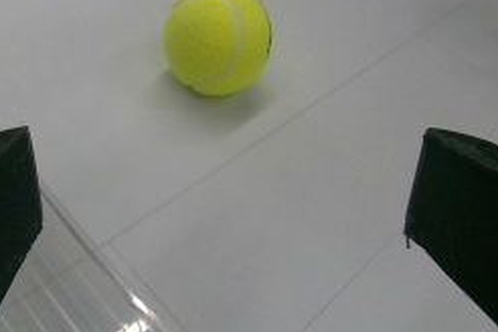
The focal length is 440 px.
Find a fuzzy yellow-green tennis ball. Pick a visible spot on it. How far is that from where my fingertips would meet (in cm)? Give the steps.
Where the fingertips would meet: pixel (215, 169), depth ≈ 10.8 cm
Fuzzy yellow-green tennis ball: pixel (219, 23), depth ≈ 23.9 cm
Forward = object depth − fingertip depth = 23.9 − 10.8 = 13.1 cm
Right of the fingertips ≈ 0.8 cm
Down from the fingertips ≈ -8.5 cm
Distance = √(forward² + right² + down²) = √(13.1² + 0.8² + (-8.5)²) = 15.6 cm
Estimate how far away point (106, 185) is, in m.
0.23
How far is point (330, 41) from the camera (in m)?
0.34
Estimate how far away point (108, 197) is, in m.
0.23
